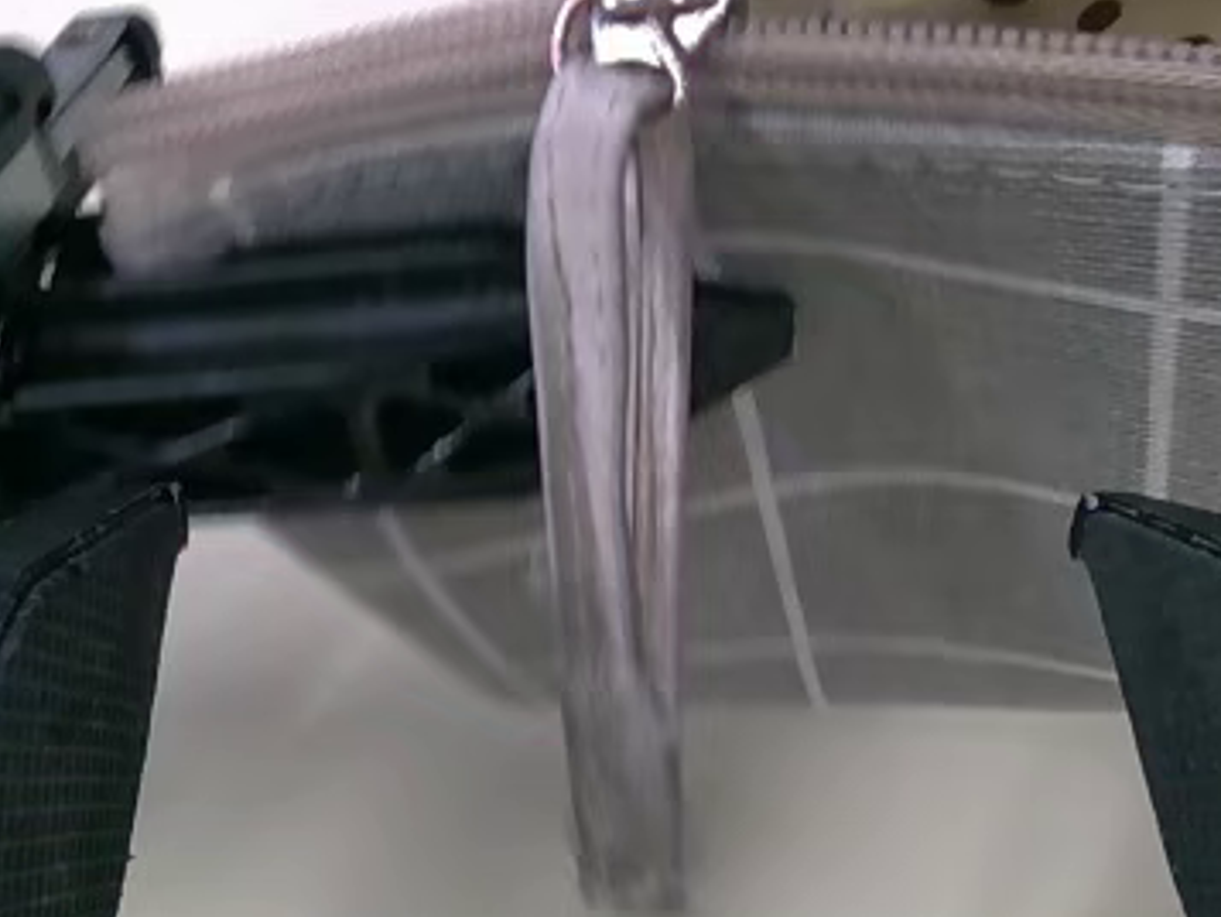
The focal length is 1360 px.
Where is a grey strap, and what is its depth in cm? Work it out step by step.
Position in the image: (610, 169)
Endpoints: (544, 484), (681, 487)
Size in pixels = sqrt((681 - 544)^2 + (487 - 484)^2) = 137 px
True size ≈ 1.1 cm
Distance = focal length * true size / size in pixels = 1360 * 1.1 / 137 = 10.9 cm
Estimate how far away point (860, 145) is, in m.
0.117
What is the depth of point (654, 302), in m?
0.104
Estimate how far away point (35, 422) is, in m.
0.130
